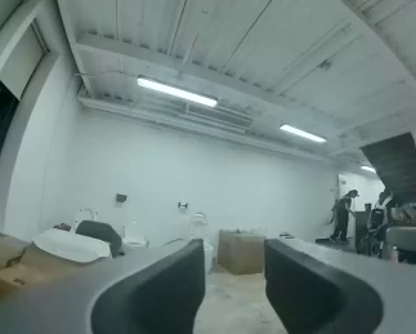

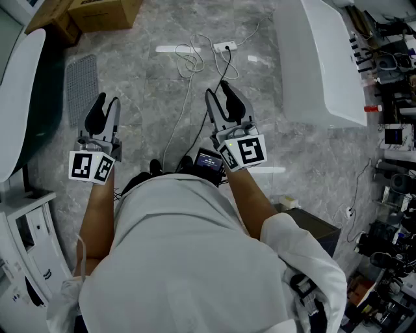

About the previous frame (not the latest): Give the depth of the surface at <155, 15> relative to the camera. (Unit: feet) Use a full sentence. From the lens, the surface at <155, 15> is about 6 ft away.
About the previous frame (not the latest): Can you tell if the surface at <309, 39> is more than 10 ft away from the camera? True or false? false
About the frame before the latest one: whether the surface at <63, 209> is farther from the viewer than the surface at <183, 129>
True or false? false
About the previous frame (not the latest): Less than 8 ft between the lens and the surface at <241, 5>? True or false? true
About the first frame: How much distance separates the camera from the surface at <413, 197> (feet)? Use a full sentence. Looking through the camera, the surface at <413, 197> is about 12 ft away.
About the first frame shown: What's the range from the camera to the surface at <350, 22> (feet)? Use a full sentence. The depth of the surface at <350, 22> is 4 ft.
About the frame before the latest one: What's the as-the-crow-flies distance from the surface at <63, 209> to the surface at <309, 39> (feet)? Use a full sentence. Going straight from the surface at <63, 209> to the surface at <309, 39> covers 15 ft.
